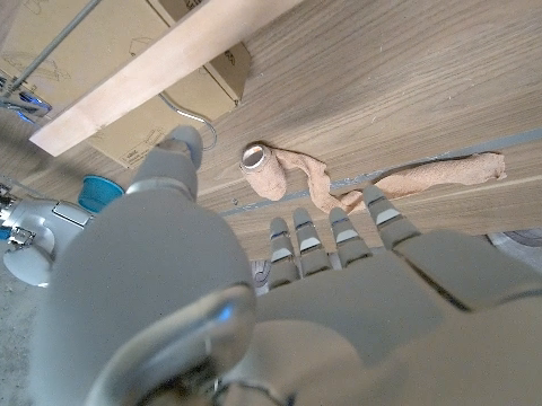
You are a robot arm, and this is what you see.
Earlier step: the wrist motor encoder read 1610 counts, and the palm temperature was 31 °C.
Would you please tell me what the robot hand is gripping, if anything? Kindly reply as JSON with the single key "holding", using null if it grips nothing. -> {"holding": null}
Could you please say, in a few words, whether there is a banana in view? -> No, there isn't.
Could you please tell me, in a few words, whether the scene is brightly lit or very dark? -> Brightly lit
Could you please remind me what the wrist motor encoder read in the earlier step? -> The wrist motor encoder read 1610 counts.
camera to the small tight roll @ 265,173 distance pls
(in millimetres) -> 353
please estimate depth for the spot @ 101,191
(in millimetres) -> 507
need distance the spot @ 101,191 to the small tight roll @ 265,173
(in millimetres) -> 356
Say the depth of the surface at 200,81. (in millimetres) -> 228
